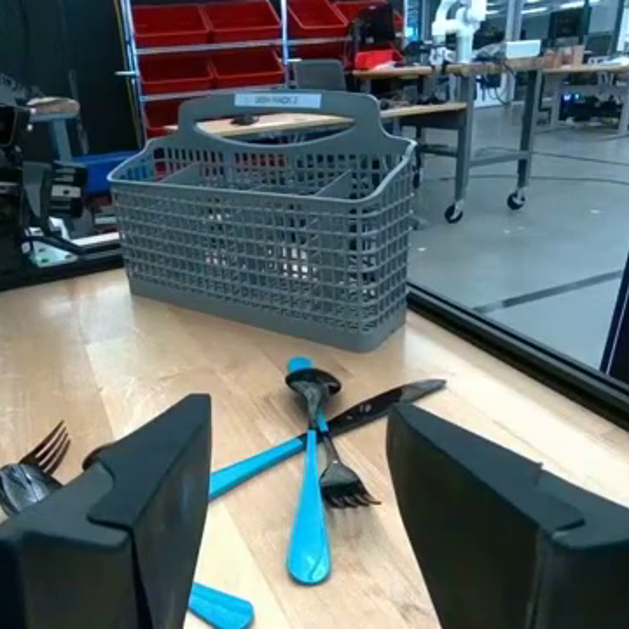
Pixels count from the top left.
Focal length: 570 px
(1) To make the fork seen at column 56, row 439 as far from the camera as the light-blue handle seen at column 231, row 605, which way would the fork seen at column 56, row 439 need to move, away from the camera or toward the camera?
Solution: Toward the camera.
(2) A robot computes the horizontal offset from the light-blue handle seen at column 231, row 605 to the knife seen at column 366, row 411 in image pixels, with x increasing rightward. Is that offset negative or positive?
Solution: Positive.
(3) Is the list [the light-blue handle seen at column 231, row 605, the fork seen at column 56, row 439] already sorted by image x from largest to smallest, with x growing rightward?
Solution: Yes.
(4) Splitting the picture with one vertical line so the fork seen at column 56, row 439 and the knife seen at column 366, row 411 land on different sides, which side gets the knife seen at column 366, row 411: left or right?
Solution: Right.
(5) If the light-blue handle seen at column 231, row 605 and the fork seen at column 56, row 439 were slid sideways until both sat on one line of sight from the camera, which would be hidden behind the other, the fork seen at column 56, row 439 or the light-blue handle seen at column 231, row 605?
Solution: The fork.
